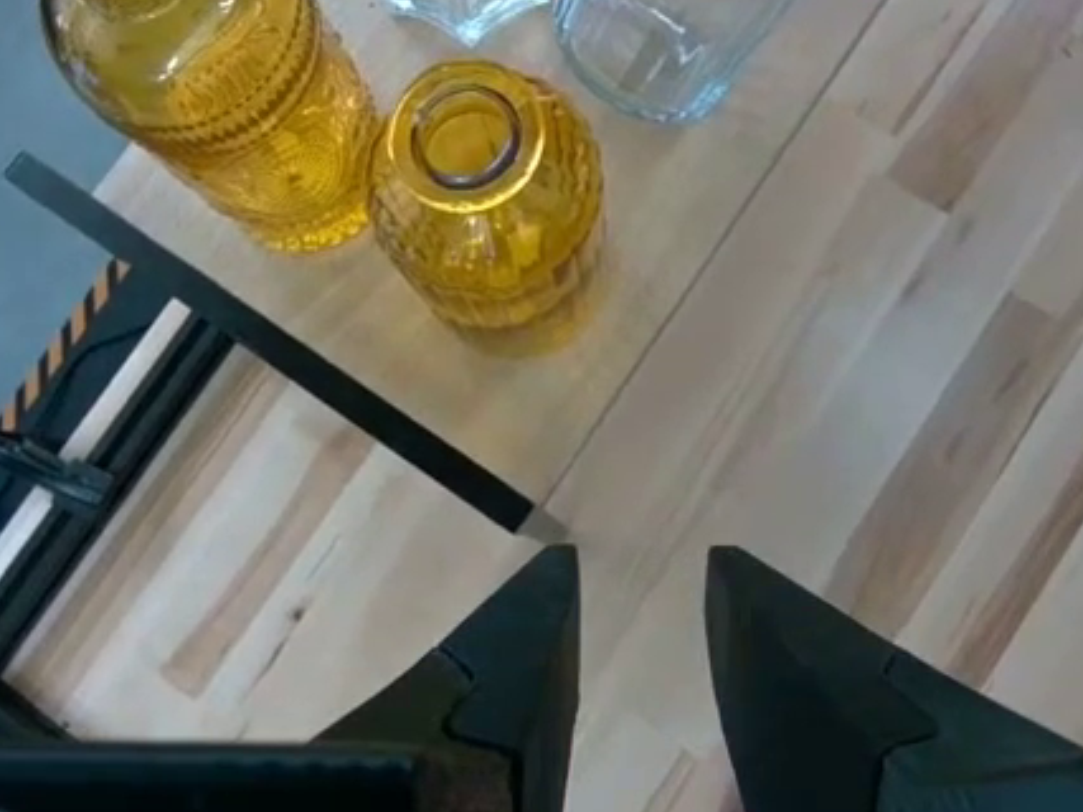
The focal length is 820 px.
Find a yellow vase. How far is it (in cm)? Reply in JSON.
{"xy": [485, 163], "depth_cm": 18.4}
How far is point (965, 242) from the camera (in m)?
0.416
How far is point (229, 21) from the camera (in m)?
0.190
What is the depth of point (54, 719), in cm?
41.5
